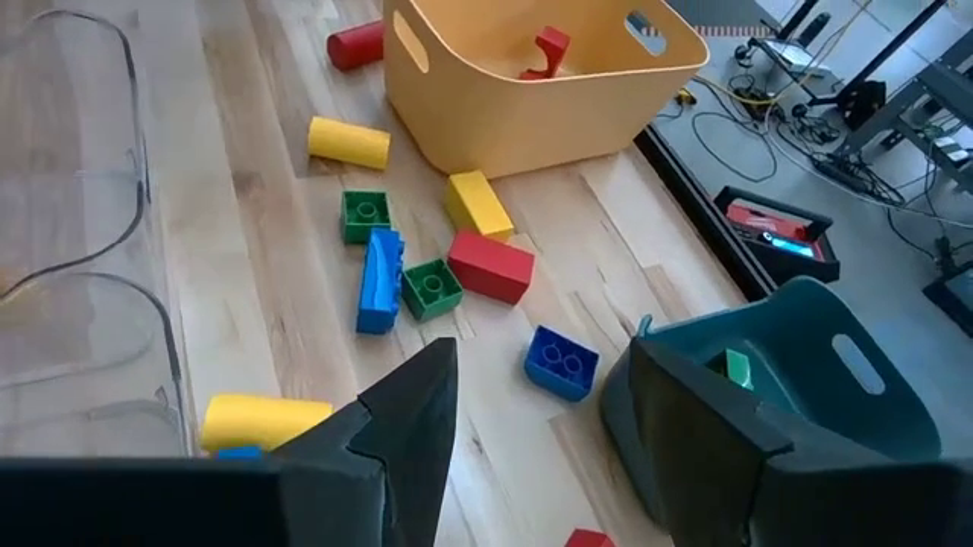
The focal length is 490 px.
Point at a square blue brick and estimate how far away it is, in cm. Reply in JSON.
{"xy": [561, 362], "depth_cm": 33.3}
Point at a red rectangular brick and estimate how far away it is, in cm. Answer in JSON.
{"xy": [490, 266], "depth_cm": 34.5}
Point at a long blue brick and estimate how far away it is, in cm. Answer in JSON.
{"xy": [380, 280], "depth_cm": 30.8}
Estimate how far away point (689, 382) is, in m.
0.080
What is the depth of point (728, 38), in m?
3.154
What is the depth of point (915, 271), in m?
2.288
